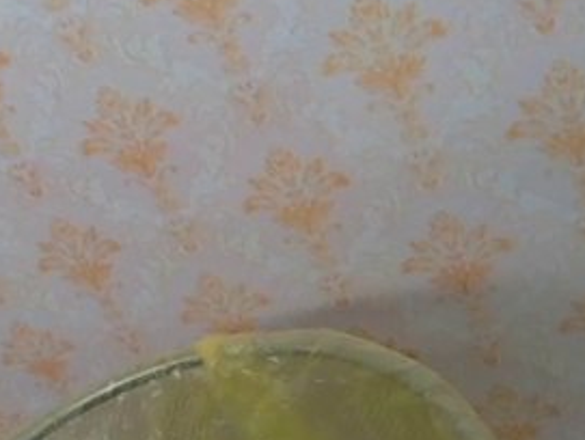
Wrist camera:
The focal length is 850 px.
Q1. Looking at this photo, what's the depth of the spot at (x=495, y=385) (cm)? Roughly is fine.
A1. about 51 cm

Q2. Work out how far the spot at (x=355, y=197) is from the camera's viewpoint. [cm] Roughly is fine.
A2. about 46 cm

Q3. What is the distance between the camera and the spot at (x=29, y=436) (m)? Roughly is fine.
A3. about 0.36 m

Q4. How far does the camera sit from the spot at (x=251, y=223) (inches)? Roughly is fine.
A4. about 19 in

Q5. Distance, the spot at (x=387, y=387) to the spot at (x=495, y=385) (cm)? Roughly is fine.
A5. about 22 cm

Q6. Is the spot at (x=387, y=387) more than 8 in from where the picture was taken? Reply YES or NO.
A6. YES

